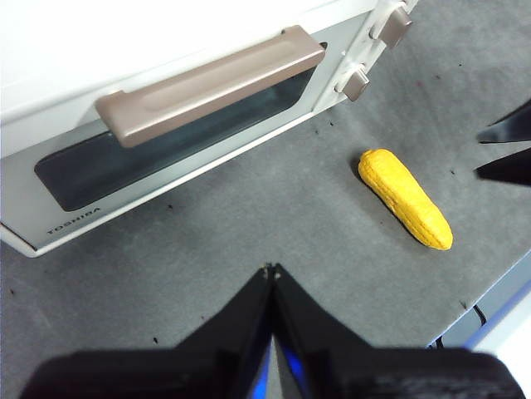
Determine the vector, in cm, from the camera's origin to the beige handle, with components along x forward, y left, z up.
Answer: (18.7, 6.6, 4.2)
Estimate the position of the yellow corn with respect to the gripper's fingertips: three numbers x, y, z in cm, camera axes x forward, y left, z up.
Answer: (29.0, -12.1, 6.2)
